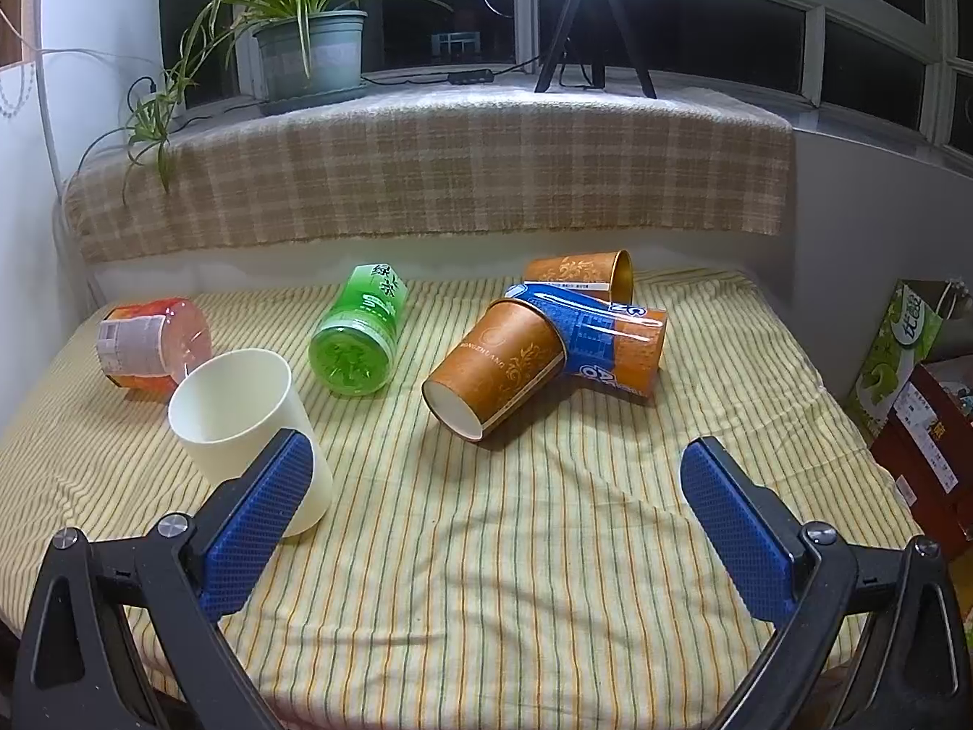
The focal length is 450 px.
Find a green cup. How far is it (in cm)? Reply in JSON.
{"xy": [360, 333], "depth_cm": 30.5}
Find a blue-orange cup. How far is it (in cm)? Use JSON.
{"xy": [606, 340], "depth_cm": 30.0}
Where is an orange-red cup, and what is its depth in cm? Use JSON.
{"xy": [153, 344], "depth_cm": 28.5}
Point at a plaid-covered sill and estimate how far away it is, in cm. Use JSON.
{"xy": [418, 177], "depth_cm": 41.6}
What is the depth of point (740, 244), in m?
0.458
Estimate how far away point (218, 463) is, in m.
0.174
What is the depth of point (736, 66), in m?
1.026
